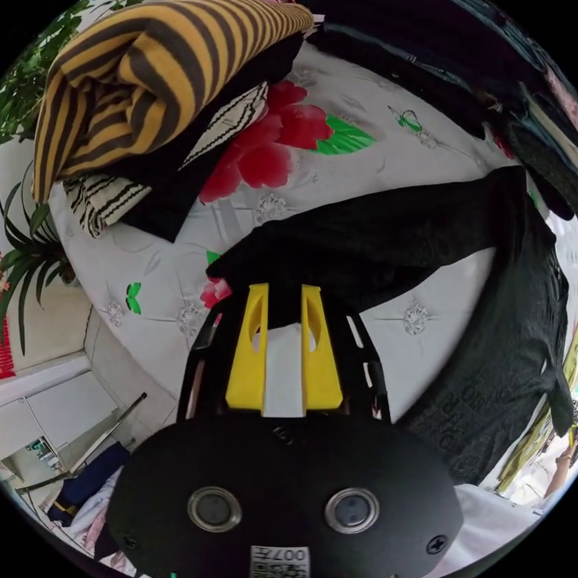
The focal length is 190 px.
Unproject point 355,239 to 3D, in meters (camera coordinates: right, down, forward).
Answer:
(0.057, -0.042, 0.159)

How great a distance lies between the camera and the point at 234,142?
0.516 ft

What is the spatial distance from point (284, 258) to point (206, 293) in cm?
7.6

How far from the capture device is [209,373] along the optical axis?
6.8cm

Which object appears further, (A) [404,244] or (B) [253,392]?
(A) [404,244]

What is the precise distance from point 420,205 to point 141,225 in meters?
0.283

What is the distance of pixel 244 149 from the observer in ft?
0.517

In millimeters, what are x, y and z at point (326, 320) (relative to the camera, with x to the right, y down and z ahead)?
(18, 15, 93)

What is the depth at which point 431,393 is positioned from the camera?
158 mm

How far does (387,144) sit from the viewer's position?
154 millimetres

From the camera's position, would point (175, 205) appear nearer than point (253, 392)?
No

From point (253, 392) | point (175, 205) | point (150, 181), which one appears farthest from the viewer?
point (175, 205)

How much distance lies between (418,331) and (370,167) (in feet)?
0.540

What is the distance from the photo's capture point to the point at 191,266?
163mm

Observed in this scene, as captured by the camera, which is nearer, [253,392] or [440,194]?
[253,392]

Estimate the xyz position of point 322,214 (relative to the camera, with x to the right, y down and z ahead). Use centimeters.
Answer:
(2.9, -6.5, 16.0)

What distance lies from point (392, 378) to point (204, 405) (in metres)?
0.174

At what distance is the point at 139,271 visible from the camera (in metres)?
0.163

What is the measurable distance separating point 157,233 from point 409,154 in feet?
0.899

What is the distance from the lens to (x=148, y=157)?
0.102 metres

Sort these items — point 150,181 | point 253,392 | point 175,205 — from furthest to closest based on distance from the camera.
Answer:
1. point 175,205
2. point 150,181
3. point 253,392

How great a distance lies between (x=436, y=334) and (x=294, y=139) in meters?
0.240

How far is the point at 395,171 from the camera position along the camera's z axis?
156 mm
